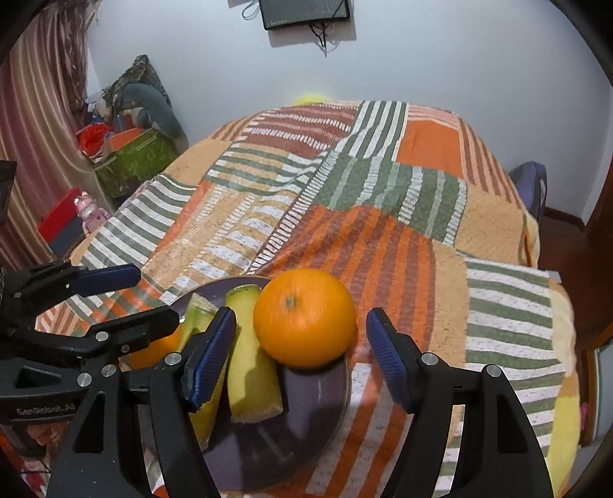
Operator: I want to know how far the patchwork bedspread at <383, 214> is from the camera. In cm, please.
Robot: 25.9 cm
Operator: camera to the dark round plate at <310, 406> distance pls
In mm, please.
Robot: 141 mm
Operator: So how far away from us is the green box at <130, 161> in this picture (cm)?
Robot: 105.0 cm
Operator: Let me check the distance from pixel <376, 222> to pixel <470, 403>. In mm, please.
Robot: 222 mm
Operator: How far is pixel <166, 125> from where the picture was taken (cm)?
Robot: 115.1 cm
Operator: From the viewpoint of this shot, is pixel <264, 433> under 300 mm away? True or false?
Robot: true
